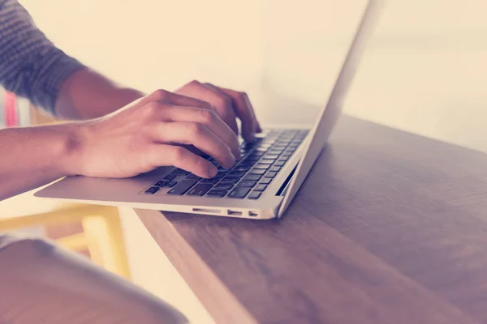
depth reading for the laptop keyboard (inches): 28
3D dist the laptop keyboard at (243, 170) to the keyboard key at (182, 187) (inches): 3
